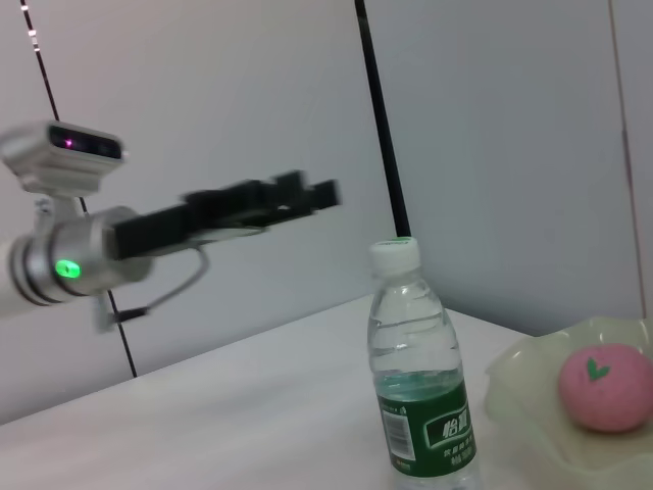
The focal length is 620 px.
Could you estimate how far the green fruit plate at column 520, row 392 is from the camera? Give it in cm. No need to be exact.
47 centimetres, roughly.
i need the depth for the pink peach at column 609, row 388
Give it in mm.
Its depth is about 434 millimetres.
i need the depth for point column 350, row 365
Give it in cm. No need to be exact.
Depth: 67 centimetres.
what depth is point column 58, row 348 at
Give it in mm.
It's about 732 millimetres away.
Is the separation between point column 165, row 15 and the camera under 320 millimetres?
No.
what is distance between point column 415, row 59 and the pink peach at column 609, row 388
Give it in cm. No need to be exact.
Close to 46 centimetres.
